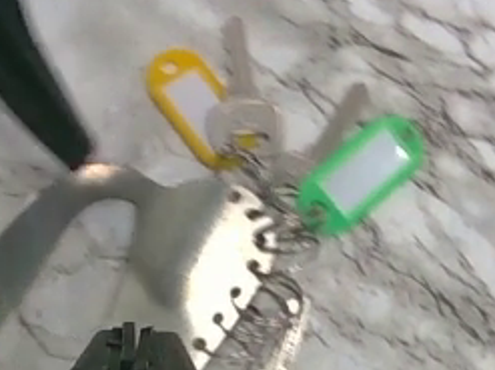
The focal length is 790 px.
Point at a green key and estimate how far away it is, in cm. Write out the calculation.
Position in the image: (381, 157)
Endpoints: (307, 221), (415, 128)
Apparent span = √((415 - 307)² + (221 - 128)²) = 143 px
Physical span ≈ 4.8 cm
Depth = focal length × physical span / apparent span = 790 × 4.8 / 143 = 26.5 cm
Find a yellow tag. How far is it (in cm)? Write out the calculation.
Position in the image: (187, 91)
Endpoints: (171, 123), (222, 84)
Apparent span = √((222 - 171)² + (123 - 84)²) = 64 px
Physical span ≈ 2.2 cm
Depth = focal length × physical span / apparent span = 790 × 2.2 / 64 = 27.2 cm
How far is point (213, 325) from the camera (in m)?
0.26
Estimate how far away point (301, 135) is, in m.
0.27
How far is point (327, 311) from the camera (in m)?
0.26
